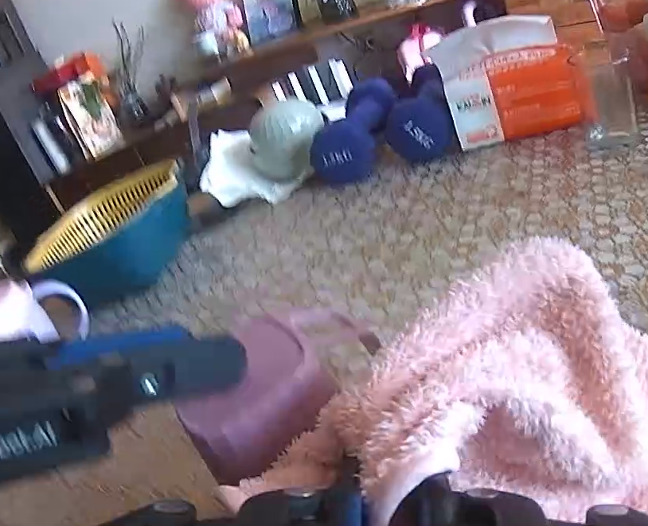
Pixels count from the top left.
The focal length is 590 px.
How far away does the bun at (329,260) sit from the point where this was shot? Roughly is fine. I can't find the bun in this picture.
What is the distance between the point at (179,6) and the point at (120,65), measured point to point? Roughly is fine. 409 mm.
Let me check the distance from the point at (643,259) to the fluffy pink towel at (531,373). Roughly is fine. 249 mm.
